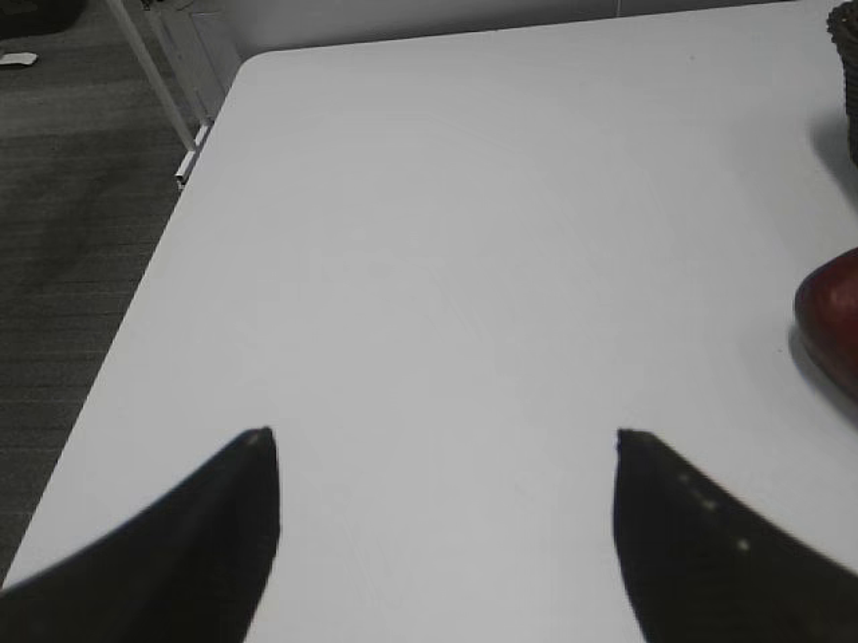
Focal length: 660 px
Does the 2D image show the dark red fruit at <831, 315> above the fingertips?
Yes

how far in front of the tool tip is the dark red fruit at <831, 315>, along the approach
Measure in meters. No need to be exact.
0.20 meters

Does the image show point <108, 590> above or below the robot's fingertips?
Below

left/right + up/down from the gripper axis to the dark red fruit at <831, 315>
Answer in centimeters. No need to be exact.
Right 19 centimeters, then down 5 centimeters

